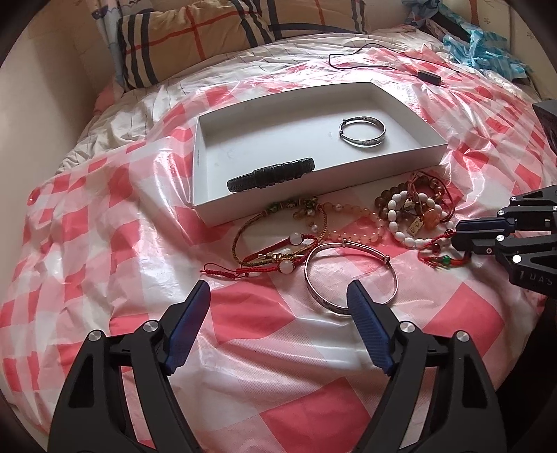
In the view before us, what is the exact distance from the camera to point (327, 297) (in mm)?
127

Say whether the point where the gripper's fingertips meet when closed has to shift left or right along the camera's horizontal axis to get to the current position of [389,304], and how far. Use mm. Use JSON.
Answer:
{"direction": "right", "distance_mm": 69}

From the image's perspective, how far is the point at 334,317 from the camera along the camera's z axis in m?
0.117

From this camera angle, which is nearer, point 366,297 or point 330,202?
point 366,297

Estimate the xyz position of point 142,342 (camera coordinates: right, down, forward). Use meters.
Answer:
(-0.050, 0.043, 0.060)

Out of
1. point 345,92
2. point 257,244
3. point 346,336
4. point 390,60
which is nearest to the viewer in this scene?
point 346,336

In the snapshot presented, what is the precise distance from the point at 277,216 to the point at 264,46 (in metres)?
0.804

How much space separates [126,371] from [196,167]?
0.207 m

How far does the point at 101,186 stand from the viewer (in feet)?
0.812

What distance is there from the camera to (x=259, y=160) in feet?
0.802

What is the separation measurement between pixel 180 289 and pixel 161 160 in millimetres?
181

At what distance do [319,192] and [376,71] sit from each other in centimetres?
39.1

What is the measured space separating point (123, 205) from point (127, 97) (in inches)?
28.43

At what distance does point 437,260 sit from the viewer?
13.1 centimetres

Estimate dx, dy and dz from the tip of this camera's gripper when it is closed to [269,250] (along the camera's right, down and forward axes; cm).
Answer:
(-0.6, -1.6, 4.4)

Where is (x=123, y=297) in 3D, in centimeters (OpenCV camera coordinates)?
(-13.7, 6.3, 14.7)

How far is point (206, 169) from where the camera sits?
0.253 metres

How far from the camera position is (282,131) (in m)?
0.270

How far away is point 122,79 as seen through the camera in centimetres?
55.1

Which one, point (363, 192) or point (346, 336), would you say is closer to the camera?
point (346, 336)

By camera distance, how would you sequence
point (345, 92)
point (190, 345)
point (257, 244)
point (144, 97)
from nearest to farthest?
1. point (190, 345)
2. point (257, 244)
3. point (345, 92)
4. point (144, 97)

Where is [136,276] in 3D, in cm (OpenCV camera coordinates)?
(-12.8, 4.5, 16.1)

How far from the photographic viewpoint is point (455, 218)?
154 millimetres

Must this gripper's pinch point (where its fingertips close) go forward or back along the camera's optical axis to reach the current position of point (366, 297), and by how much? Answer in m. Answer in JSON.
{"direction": "back", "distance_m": 0.037}

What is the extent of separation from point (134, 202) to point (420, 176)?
0.338 m

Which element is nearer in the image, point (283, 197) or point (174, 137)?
point (283, 197)

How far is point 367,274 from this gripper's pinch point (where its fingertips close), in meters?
0.062
